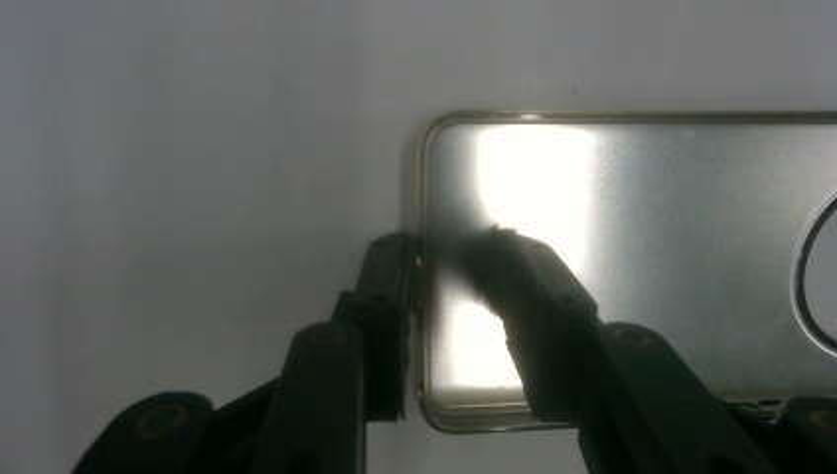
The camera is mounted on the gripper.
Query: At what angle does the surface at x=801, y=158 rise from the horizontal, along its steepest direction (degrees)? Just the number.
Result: 1
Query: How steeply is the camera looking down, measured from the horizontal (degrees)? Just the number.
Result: 76
